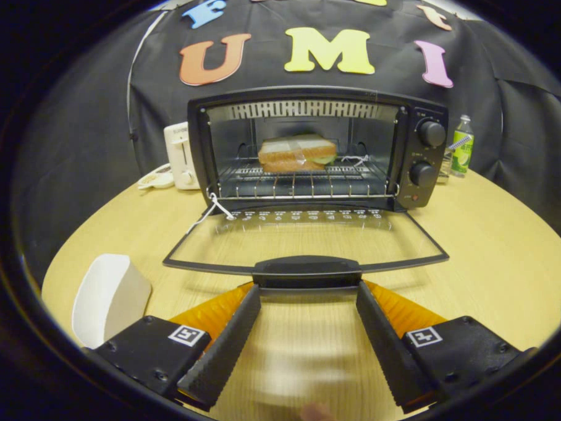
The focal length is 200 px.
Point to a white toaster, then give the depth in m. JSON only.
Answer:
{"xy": [180, 154], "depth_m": 0.355}

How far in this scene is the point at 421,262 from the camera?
0.134 metres

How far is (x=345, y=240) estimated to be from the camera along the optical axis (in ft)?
0.754

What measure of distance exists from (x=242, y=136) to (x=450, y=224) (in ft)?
1.373

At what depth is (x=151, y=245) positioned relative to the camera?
0.247 metres

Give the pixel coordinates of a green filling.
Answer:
(322, 160)

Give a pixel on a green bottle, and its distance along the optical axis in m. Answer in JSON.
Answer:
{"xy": [464, 151], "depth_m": 0.348}

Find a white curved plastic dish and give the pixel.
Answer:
[109,300]

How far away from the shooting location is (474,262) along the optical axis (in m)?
0.154

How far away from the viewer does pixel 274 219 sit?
11.34 inches

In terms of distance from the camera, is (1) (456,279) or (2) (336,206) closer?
(1) (456,279)

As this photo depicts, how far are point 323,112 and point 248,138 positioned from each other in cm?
21.7

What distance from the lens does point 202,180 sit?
267 mm

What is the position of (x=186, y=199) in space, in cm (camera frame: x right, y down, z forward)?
(-19.5, -2.7, 38.8)

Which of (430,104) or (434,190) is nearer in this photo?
(430,104)

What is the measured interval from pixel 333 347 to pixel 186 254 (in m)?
0.193

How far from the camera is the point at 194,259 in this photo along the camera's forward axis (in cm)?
21.2

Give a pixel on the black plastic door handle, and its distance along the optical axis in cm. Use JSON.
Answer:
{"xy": [307, 269], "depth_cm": 14.4}

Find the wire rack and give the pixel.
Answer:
(307,183)

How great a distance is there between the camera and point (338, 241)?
0.753 ft

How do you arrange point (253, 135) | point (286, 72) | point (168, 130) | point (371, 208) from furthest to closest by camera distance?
point (286, 72), point (253, 135), point (168, 130), point (371, 208)

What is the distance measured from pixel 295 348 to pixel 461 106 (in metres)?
1.058

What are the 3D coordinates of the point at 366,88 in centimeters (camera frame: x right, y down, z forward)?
(29.2, -52.2, 56.2)
